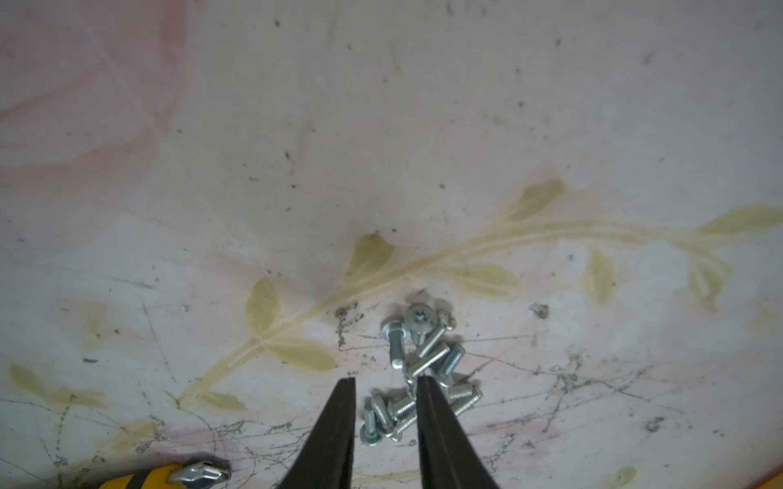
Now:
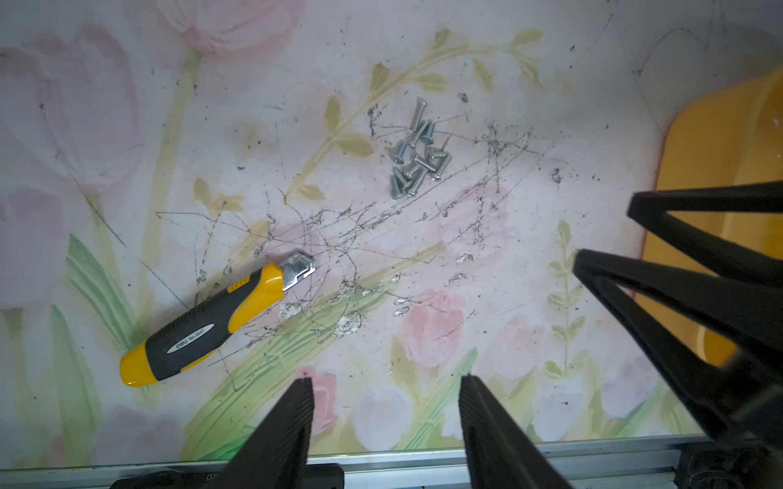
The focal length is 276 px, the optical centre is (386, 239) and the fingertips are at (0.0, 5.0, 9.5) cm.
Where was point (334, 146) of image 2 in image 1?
[264, 351]
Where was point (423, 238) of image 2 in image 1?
[404, 462]
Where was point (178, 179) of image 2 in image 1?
out of view
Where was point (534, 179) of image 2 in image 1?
[613, 424]
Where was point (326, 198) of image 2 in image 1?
[249, 409]
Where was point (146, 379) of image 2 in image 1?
out of view
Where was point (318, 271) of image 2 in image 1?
[237, 473]
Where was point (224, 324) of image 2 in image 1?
out of view
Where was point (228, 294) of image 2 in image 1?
out of view
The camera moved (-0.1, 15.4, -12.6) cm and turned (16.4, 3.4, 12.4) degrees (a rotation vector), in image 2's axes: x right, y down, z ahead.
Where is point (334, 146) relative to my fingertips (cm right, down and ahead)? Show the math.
In image 1: (264, 351)
Lens distortion: small
With the camera's turn undone = (264, 351) rotated by (-16.4, -3.4, -12.4) degrees = (260, 497)
Shift in y = 497 - 146 = 351 px
Pixels from centre = 497 - 239 = 258 px
Depth = (focal length * move down - pixels from centre * move ahead) / shift = (276 * 15.4 - 258 * (-12.6)) / 351 = (4250.4 - (-3250.8)) / 351 = 7501.2 / 351 = 21.4 cm
Right of the camera: about -4.1 cm
Down from the camera: about -6.8 cm
Offset = (right, down, depth) - fingertips = (-4.1, -6.8, 21.4) - (0.0, 5.0, 9.5) = (-4.1, -11.8, 11.9) cm
Is that point where the fingertips would close? no
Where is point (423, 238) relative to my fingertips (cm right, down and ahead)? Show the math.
In image 1: (404, 462)
Lens distortion: small
With the camera's turn undone = (404, 462) rotated by (-16.4, -3.4, -12.4) degrees = (466, 622)
Shift in y = 622 - 238 = 384 px
Pixels from centre = 622 - 239 = 383 px
Depth = (focal length * move down - pixels from centre * move ahead) / shift = (276 * 15.4 - 383 * (-12.6)) / 384 = (4250.4 - (-4825.8)) / 384 = 9076.2 / 384 = 23.6 cm
Right of the camera = (x - centre x) * depth / focal length = (423 - 386) * 23.6 / 276 = 3.2 cm
Down from the camera = (y - centre y) * depth / focal length = (238 - 239) * 23.6 / 276 = -0.1 cm
Offset = (right, down, depth) - fingertips = (3.2, -0.1, 23.6) - (0.0, 5.0, 9.5) = (3.2, -5.1, 14.1) cm
Is that point where the fingertips would close? no
